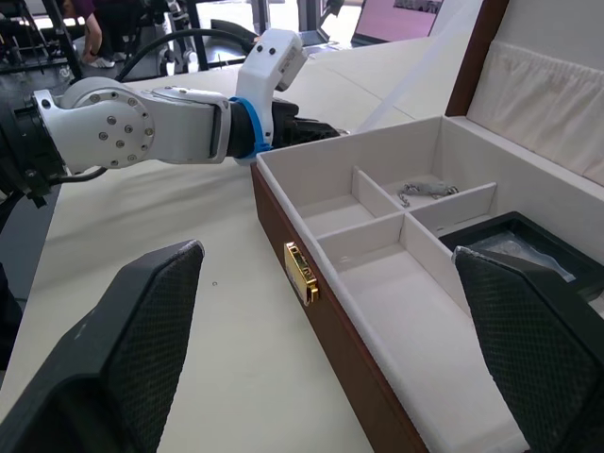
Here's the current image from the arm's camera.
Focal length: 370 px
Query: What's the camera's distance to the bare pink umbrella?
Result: I don't see the bare pink umbrella anywhere in the frame.
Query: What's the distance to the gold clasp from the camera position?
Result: Its depth is about 0.185 metres.
